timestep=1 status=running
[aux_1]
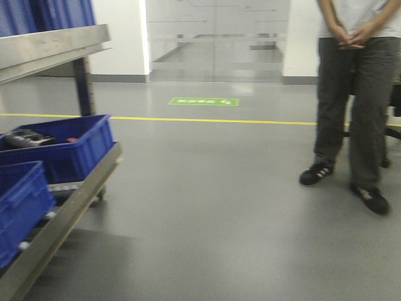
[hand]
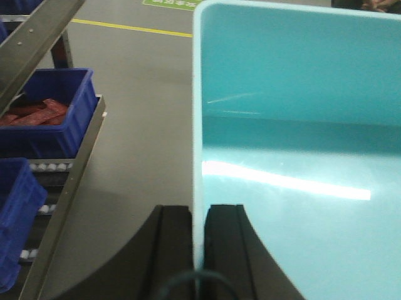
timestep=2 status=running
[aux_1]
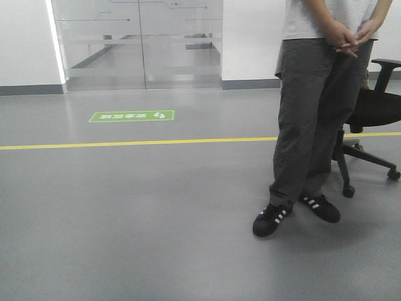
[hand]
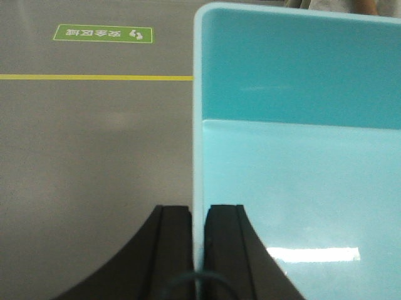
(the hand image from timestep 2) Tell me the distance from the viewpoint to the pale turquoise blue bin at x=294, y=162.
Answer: 27.4 centimetres
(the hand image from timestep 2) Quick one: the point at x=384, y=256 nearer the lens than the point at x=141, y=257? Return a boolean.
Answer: False
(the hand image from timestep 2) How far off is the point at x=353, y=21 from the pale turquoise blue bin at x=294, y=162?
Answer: 13.3 centimetres
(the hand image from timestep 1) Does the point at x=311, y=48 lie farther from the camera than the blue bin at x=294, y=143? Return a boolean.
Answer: False
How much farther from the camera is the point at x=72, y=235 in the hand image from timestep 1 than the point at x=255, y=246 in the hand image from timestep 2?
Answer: 97.0 centimetres
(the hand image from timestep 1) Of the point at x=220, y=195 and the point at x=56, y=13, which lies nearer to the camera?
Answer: The point at x=220, y=195
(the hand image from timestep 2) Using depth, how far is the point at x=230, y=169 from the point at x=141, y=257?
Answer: 17.5 centimetres
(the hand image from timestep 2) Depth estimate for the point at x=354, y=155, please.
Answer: 31.1 centimetres
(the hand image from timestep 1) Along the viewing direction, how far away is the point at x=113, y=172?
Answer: 122.3 centimetres
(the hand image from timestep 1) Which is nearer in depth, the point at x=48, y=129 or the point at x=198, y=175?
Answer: The point at x=198, y=175
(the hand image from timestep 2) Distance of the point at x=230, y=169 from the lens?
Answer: 24.9 centimetres
